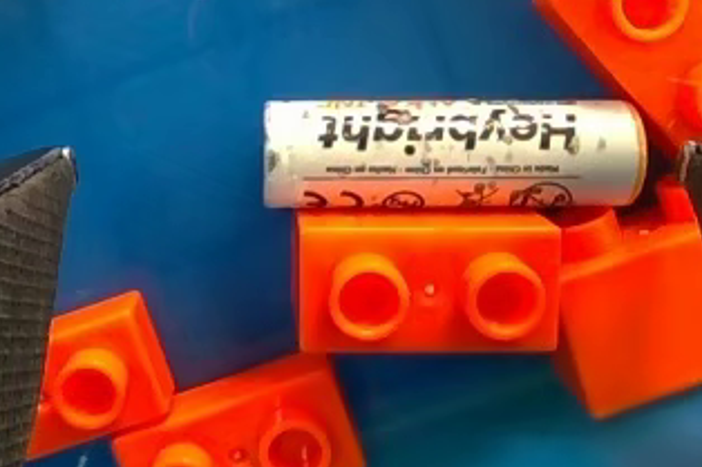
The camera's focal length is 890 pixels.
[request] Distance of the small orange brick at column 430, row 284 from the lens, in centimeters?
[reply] 11.3
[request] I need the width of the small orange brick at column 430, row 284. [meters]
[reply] 0.018
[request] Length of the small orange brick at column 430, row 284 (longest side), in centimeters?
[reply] 3.4
